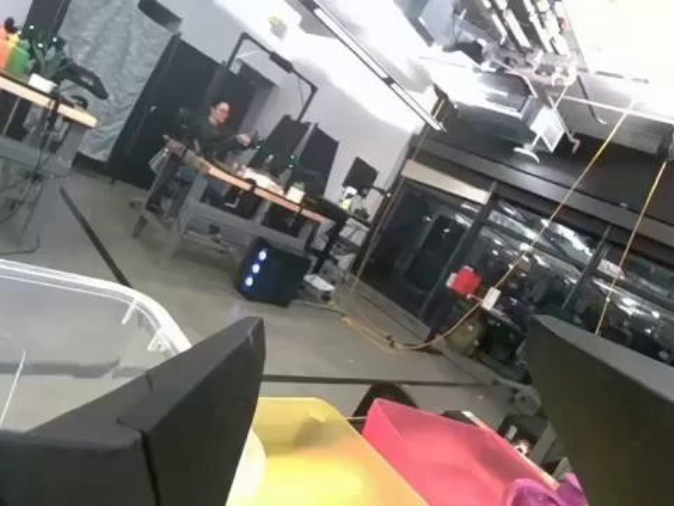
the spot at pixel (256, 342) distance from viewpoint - 0.3 feet.
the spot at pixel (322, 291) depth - 15.3 feet.
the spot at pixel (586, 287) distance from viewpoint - 13.3 feet.
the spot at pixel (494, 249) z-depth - 15.3 feet.
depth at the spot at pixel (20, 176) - 9.1 feet.
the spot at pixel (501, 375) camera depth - 13.8 feet.
